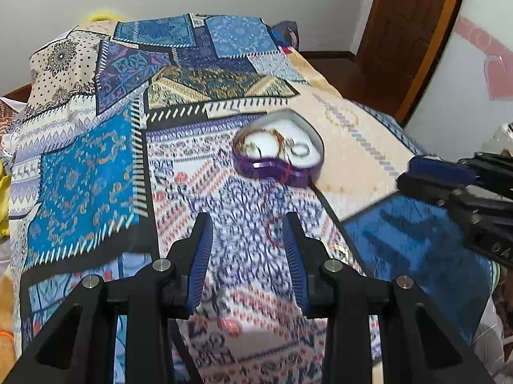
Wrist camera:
| true distance the bed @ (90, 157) to the purple heart-shaped box @ (280, 157) (mm) | 245 |
| the purple heart-shaped box measured width (mm) | 100 |
| the purple heart-shaped box range from camera (mm) | 244 |
| distance camera to the bed (mm) | 275 |
